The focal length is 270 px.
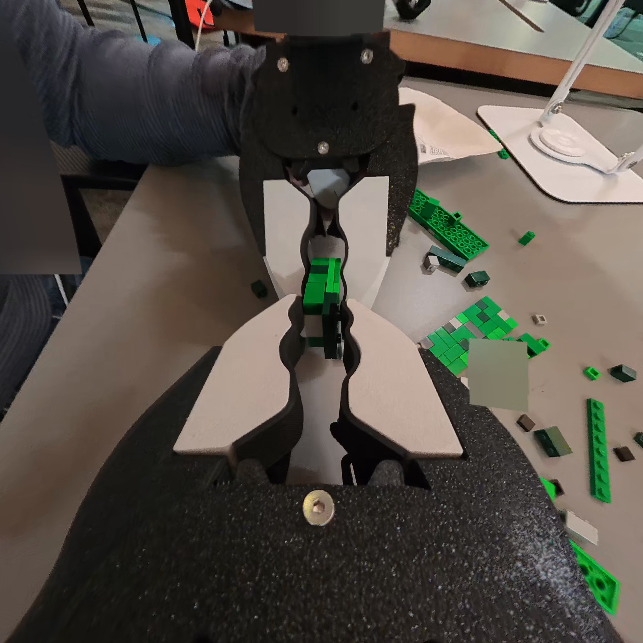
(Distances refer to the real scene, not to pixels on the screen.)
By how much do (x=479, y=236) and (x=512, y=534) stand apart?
0.26m

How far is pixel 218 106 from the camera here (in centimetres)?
20.9

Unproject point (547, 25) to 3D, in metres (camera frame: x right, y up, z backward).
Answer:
(0.461, 0.604, -0.551)

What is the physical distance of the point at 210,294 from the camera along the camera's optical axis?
0.20m

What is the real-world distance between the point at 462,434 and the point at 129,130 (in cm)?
31.0

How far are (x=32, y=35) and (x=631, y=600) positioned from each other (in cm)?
50.0

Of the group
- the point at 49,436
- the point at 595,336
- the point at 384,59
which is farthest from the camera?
the point at 595,336

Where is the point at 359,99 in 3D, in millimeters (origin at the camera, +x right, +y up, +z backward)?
(18, 106, -129)

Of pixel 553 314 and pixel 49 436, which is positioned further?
pixel 553 314

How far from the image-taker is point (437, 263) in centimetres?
23.1

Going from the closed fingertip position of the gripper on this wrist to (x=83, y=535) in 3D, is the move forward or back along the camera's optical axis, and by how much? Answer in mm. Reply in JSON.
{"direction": "back", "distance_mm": 95}

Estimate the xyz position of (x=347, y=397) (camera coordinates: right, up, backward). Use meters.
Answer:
(0.007, -0.021, -0.075)

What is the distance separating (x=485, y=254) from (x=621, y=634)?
0.817 ft

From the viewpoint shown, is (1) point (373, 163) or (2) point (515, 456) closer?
(2) point (515, 456)

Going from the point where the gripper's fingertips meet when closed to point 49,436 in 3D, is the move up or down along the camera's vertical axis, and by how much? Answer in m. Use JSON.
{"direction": "down", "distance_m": 0.071}

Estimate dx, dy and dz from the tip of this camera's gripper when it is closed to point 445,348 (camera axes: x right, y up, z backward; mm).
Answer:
(89, -29, -49)

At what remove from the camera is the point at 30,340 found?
23.0cm

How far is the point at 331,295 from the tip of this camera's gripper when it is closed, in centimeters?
1.5

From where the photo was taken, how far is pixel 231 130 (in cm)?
21.6

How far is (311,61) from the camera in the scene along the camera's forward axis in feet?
0.42

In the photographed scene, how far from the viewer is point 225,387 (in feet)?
0.26

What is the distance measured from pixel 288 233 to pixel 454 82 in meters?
0.56

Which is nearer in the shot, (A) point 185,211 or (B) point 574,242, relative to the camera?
(A) point 185,211

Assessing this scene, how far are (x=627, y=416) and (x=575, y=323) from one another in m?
0.07

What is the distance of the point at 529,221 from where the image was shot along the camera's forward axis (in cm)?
28.9

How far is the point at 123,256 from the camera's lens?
20.8 cm

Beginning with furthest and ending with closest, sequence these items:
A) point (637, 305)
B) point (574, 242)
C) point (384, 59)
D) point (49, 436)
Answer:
1. point (574, 242)
2. point (637, 305)
3. point (49, 436)
4. point (384, 59)
